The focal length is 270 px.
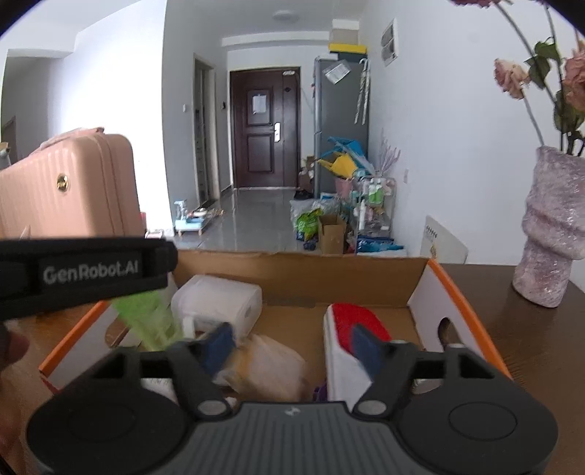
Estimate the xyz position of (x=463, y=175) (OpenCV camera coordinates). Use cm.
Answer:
(68.3, -35.5, 90.2)

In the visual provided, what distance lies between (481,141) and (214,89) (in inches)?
146.09

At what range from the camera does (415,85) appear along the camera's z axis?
1.211 meters

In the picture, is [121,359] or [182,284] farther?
[182,284]

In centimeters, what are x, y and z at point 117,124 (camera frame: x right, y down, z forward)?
(-178.7, -141.1, 206.2)

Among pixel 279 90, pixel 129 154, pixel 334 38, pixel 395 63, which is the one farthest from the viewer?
pixel 279 90

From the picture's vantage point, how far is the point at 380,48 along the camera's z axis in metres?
1.710

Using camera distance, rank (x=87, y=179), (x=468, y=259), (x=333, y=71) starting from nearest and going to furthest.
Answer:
1. (x=87, y=179)
2. (x=468, y=259)
3. (x=333, y=71)

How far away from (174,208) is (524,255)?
9.434ft

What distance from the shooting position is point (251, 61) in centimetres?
349.5

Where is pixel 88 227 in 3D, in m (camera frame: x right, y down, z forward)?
(-0.282, -0.051, 0.294)

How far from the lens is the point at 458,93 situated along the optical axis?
81.5cm

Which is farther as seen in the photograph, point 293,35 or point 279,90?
point 279,90

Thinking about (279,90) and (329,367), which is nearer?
(329,367)

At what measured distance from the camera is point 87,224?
29.2cm

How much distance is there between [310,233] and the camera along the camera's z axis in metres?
2.411

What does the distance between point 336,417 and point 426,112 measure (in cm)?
155.4

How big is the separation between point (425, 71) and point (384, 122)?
88.2 cm

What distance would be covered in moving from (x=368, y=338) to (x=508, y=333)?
0.970ft

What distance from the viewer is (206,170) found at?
140.23 inches

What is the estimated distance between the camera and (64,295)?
0.190ft

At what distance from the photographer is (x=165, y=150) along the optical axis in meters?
2.297

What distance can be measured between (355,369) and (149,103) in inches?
110.75
